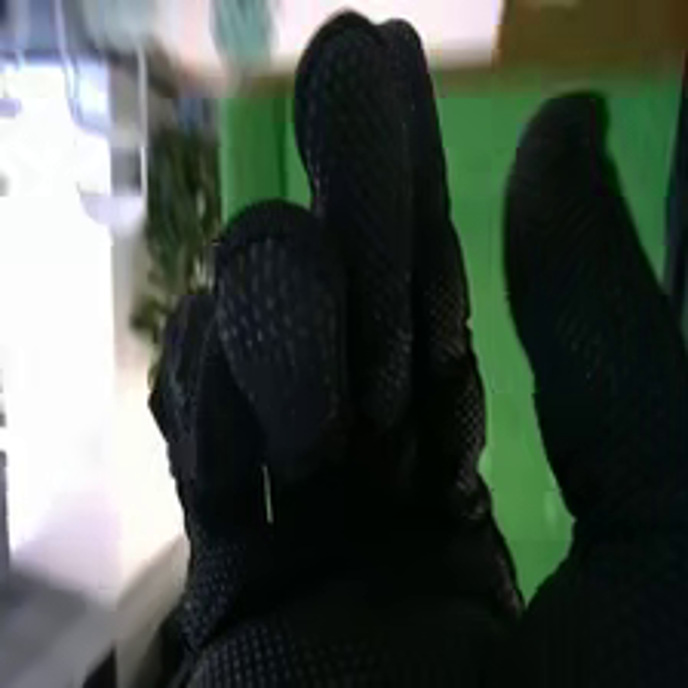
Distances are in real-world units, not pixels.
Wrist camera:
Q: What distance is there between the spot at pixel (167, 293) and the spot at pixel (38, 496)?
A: 4.1 ft.
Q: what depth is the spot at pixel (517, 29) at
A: 0.8 ft.
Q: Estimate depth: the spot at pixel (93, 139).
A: 7.4 ft.
